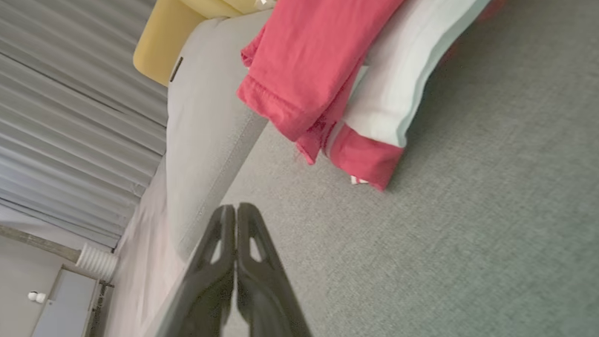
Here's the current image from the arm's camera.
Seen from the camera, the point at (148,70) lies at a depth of 9.1 feet.
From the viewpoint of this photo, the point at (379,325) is 0.6 feet away.
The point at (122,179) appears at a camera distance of 12.4 feet.
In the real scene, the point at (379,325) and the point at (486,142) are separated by 0.3 feet, point to point.
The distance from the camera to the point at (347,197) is 0.8 feet.
